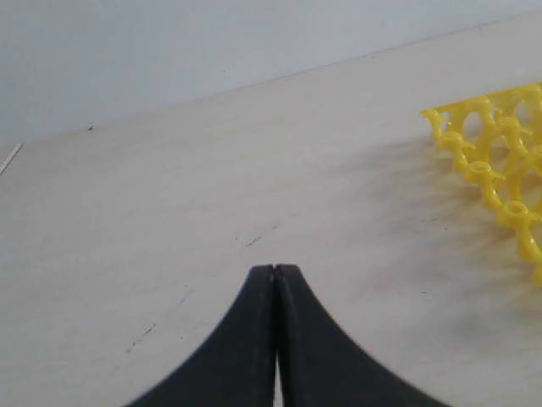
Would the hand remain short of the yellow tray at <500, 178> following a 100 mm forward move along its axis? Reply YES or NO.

YES

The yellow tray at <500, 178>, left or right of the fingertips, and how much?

180 mm right

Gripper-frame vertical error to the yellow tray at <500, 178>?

40 mm down

